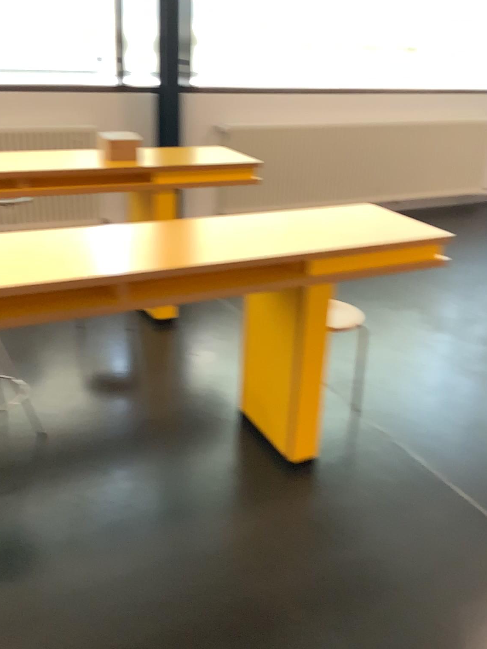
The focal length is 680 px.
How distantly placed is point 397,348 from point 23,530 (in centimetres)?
220

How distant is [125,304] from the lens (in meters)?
1.99

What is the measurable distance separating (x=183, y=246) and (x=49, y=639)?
4.00ft

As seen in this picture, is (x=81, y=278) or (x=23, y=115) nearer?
(x=81, y=278)

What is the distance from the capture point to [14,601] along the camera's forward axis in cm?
196

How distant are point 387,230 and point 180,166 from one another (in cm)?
148

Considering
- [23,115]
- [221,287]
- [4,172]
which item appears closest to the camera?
[221,287]

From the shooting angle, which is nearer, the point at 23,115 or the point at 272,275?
the point at 272,275

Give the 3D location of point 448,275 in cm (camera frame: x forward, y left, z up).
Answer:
(481, -147, 35)

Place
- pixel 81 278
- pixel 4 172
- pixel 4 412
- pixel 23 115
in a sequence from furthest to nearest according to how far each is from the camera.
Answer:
1. pixel 23 115
2. pixel 4 172
3. pixel 4 412
4. pixel 81 278

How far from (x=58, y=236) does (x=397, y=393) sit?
70.6 inches

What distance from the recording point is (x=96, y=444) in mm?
2708

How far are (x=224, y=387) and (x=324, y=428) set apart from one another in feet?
2.03

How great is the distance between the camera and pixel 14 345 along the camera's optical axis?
3.42 metres

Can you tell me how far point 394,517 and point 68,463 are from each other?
122cm

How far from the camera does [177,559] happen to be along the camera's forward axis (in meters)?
2.14

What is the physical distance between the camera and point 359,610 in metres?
1.99

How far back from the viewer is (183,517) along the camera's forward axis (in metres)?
2.33

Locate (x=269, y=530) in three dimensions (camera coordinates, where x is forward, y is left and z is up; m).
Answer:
(2.29, -0.09, -0.70)

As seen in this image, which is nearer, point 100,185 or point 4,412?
point 4,412

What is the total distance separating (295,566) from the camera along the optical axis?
2.14 metres

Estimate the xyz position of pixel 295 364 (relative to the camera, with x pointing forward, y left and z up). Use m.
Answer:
(2.56, -0.20, -0.15)

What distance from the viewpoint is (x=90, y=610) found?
6.38 ft
